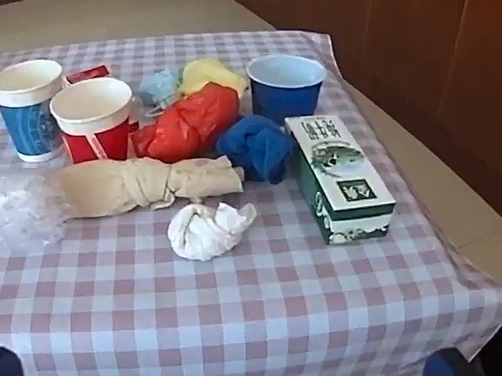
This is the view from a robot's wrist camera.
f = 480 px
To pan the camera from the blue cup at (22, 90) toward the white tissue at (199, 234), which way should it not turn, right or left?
left

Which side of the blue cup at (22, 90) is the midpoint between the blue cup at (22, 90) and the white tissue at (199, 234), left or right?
right

